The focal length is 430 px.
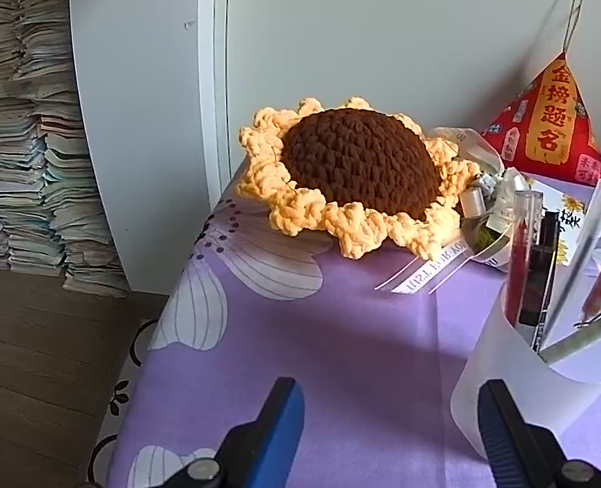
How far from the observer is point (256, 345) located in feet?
0.88

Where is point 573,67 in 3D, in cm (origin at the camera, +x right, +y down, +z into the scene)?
(41.0, -29.7, 52.5)

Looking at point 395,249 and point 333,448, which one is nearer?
point 333,448

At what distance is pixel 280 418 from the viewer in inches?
4.05

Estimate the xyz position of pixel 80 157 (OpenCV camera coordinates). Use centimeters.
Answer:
(-48.2, -19.1, 81.4)

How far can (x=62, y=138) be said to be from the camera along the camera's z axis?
0.79 metres

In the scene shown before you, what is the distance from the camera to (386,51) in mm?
580

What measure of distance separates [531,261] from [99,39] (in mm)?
667

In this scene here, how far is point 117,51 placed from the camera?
0.57 metres

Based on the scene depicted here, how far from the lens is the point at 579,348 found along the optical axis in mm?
168

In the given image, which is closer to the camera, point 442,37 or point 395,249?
point 395,249

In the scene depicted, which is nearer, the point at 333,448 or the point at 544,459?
the point at 544,459

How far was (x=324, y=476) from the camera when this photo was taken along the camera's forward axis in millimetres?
199

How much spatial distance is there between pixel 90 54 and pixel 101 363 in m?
0.64

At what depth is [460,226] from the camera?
0.34m

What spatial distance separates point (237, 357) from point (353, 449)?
93 millimetres

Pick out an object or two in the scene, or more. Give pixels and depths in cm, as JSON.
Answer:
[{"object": "red pyramid pouch", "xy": [553, 128], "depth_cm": 47.6}, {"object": "translucent white cup", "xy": [532, 383], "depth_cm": 15.1}, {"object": "purple flowered tablecloth", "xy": [381, 329], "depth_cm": 27.7}, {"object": "crocheted sunflower cushion", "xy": [353, 171], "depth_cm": 30.8}]

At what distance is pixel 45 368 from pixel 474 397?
0.98 meters
